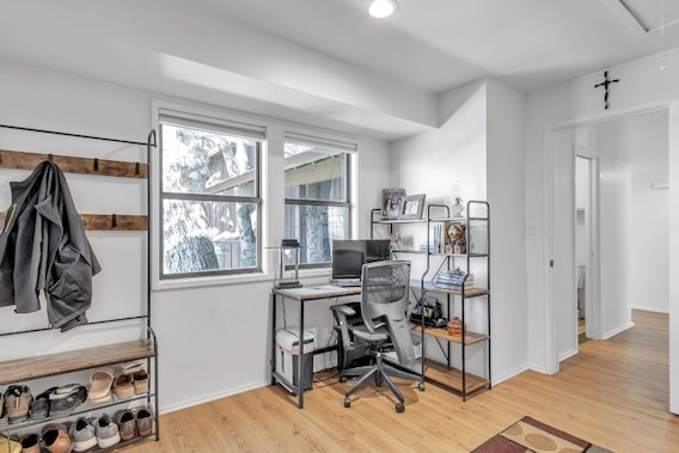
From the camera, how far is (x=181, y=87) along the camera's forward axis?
2623 millimetres

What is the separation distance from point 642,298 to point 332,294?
19.8ft

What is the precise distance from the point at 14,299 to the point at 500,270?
11.2 feet

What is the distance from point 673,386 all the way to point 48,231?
4166mm

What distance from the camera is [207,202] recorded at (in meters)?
3.06

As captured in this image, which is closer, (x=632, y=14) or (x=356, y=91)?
(x=632, y=14)

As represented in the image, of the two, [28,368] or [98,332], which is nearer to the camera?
[28,368]

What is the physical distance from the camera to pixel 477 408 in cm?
275

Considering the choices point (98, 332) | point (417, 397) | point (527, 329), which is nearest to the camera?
point (98, 332)

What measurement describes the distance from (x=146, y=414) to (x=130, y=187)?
1.49m

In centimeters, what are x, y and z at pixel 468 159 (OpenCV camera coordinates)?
(113, -59, 331)

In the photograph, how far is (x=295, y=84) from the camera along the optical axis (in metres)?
2.65

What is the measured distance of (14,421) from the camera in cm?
206

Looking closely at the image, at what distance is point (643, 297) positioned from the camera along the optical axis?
616 cm

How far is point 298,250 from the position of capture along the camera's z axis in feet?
11.0

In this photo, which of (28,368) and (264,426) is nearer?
(28,368)

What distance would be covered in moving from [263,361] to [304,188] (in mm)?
1599

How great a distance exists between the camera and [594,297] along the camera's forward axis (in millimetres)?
4512

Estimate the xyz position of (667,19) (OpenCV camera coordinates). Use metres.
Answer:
(2.01, -1.27, 2.31)

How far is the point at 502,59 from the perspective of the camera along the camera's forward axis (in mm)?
2868

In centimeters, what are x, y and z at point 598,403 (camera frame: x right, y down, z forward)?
(196, 134, 282)

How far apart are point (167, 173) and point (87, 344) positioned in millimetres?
1280

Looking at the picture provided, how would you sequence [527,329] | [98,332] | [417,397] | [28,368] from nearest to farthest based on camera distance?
[28,368], [98,332], [417,397], [527,329]
